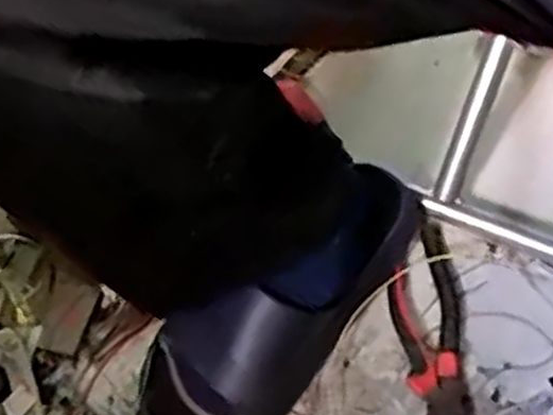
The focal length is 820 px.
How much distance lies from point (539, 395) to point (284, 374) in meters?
0.199

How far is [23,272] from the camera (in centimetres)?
69.7

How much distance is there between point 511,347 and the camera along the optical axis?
2.122 feet

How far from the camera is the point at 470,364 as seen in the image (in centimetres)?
64.0

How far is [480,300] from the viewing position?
0.667 meters

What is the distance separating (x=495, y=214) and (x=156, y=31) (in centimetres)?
45.9

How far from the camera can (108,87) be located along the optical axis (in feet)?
0.967

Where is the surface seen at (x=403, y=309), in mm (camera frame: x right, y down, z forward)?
(103, 82, 662)

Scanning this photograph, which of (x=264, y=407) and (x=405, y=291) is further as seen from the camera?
(x=405, y=291)

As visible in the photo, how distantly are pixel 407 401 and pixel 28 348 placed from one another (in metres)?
0.306

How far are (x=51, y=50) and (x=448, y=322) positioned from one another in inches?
17.92

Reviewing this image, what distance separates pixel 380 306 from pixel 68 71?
430mm

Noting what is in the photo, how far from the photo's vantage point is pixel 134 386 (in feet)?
2.125

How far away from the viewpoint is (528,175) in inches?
28.13

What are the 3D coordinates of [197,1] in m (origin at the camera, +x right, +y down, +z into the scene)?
(-0.029, -0.075, 0.304)

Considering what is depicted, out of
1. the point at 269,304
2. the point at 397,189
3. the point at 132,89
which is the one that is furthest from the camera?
the point at 397,189

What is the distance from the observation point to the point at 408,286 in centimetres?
66.9

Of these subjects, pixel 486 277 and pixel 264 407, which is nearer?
pixel 264 407

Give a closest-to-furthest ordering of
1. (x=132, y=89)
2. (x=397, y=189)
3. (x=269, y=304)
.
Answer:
(x=132, y=89) < (x=269, y=304) < (x=397, y=189)

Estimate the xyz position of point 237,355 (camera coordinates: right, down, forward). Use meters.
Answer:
(-0.028, 0.105, 0.583)

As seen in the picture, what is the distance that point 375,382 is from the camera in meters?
0.638

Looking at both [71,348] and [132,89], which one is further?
[71,348]

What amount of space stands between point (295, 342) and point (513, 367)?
179mm
